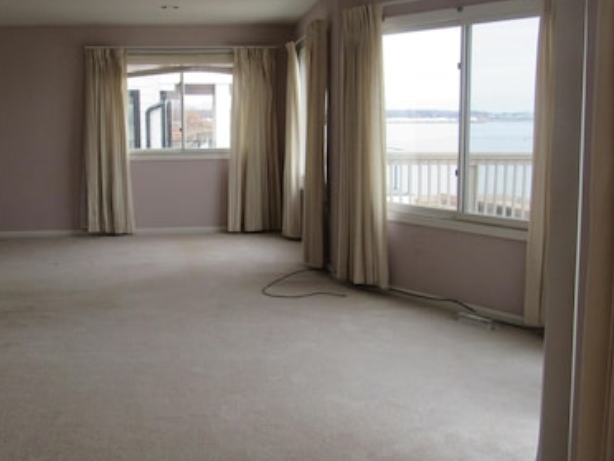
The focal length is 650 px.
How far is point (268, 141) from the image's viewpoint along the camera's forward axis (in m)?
7.68

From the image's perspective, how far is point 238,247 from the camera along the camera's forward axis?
6964mm

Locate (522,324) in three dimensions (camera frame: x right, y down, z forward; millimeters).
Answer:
(1392, 605, 4425)

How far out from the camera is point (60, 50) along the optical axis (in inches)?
287

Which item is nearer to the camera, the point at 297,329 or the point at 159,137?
the point at 297,329

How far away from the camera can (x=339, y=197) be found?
5.48 meters

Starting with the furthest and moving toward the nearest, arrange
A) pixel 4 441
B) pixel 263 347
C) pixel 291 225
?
pixel 291 225
pixel 263 347
pixel 4 441

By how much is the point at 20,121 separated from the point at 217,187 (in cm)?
241

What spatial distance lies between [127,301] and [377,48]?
268 cm

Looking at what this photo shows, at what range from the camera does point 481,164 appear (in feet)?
15.8

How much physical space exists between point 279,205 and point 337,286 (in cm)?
268

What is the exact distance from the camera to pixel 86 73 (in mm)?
7280

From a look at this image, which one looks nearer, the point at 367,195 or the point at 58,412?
the point at 58,412

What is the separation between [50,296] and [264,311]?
5.60ft

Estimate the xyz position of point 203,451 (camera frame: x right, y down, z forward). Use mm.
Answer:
(-422, 893, 2689)

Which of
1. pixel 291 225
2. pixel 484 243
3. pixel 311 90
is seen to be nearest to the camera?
pixel 484 243

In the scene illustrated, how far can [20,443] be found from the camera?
2711 mm

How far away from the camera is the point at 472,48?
15.3ft

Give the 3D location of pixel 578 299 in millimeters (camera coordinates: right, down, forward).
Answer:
(841, 212, 2126)

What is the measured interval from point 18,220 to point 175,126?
84.9 inches

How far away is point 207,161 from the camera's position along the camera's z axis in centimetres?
784

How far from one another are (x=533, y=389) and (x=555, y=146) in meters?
1.65

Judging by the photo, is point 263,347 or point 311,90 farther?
point 311,90
